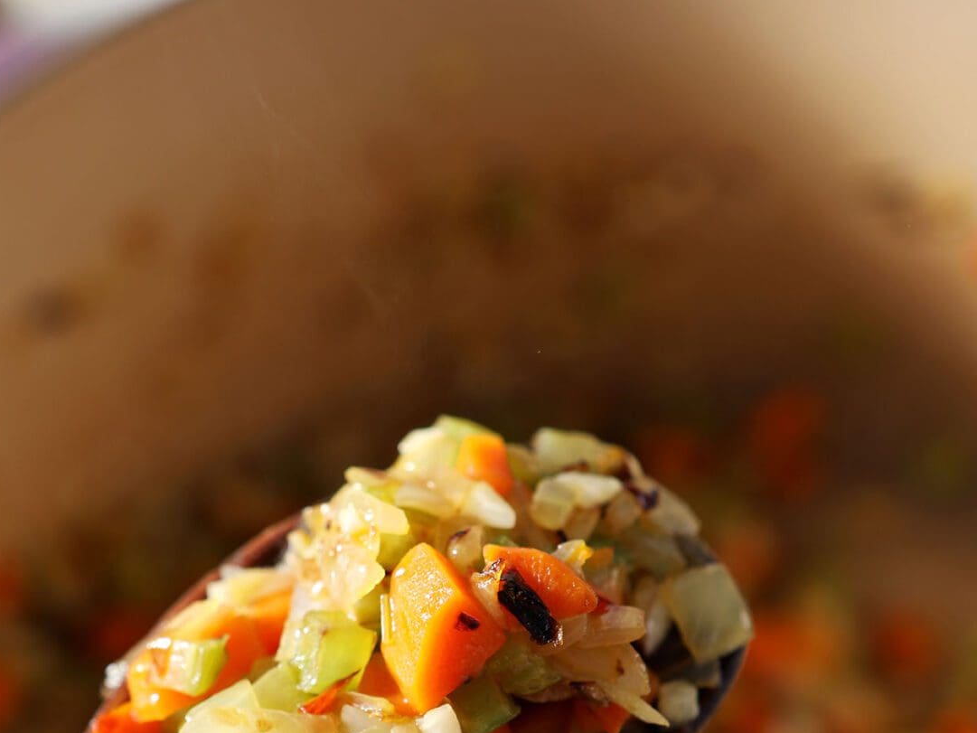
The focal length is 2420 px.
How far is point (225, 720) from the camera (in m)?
0.237
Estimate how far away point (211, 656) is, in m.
0.246
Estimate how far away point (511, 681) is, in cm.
24.0
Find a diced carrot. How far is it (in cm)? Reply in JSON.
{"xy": [435, 628], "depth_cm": 23.2}
